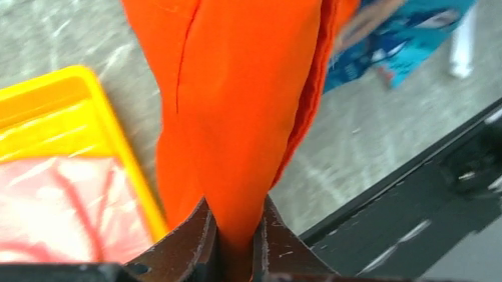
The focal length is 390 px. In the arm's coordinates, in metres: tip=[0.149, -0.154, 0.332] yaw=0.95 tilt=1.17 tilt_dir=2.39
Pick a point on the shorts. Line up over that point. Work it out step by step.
Shorts: pixel (251, 60)
Going straight down, the gripper lands at: (243, 199)
Offset right in the picture ≈ -0.015 m, ignoring height (the point only appears right of the landing spot because of the viewpoint)
Offset up in the picture ≈ 0.023 m
Picture right, in the arm's axes = (cos(yaw), sin(yaw)) = (cos(0.95), sin(0.95)) = (0.582, 0.813)
Picture up, in the arm's axes = (-sin(yaw), cos(yaw)) = (-0.813, 0.582)
Move = offset right · picture right + offset up · picture up = -0.015 · (0.582, 0.813) + 0.023 · (-0.813, 0.582) = (-0.027, 0.001) m
New position = tip + move = (0.149, -0.154) + (-0.027, 0.001) = (0.122, -0.153) m
Distance to move = √((-0.027)² + 0.001²) = 0.027 m
Lined up to begin with (within 0.02 m)? 0.027 ≥ 0.02, so no
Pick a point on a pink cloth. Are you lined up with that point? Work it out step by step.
Pink cloth: pixel (30, 210)
Going straight down, the gripper lands at: (243, 199)
Offset right in the picture ≈ -0.150 m
Offset up in the picture ≈ 0.023 m, ignoring height (the point only appears below the landing spot because of the viewpoint)
Picture right, in the arm's axes = (cos(yaw), sin(yaw)) = (cos(0.95), sin(0.95)) = (0.582, 0.813)
Picture up, in the arm's axes = (-sin(yaw), cos(yaw)) = (-0.813, 0.582)
Move = offset right · picture right + offset up · picture up = -0.150 · (0.582, 0.813) + 0.023 · (-0.813, 0.582) = (-0.106, -0.109) m
New position = tip + move = (0.149, -0.154) + (-0.106, -0.109) = (0.043, -0.263) m
Distance to move = √((-0.106)² + (-0.109)²) = 0.152 m
Lined up (within 0.02 m)? 0.152 ≥ 0.02, so no
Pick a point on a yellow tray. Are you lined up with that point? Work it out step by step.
Yellow tray: pixel (40, 110)
Going straight down, the gripper lands at: (243, 199)
Offset right in the picture ≈ -0.156 m
Offset up in the picture ≈ 0.133 m
Picture right, in the arm's axes = (cos(yaw), sin(yaw)) = (cos(0.95), sin(0.95)) = (0.582, 0.813)
Picture up, in the arm's axes = (-sin(yaw), cos(yaw)) = (-0.813, 0.582)
Move = offset right · picture right + offset up · picture up = -0.156 · (0.582, 0.813) + 0.133 · (-0.813, 0.582) = (-0.199, -0.049) m
New position = tip + move = (0.149, -0.154) + (-0.199, -0.049) = (-0.050, -0.203) m
Distance to move = √((-0.199)² + (-0.049)²) = 0.205 m
Lined up (within 0.02 m)? 0.205 ≥ 0.02, so no
